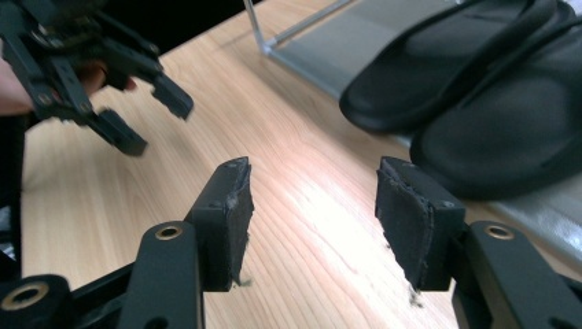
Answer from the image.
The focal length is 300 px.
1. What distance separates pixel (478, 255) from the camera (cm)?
6.3 centimeters.
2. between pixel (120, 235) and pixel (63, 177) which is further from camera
Pixel (63, 177).
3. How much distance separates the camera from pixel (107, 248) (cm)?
28.9 centimeters.
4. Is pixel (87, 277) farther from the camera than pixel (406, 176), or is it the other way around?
Pixel (87, 277).
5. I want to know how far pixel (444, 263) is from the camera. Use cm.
7.5 centimeters.
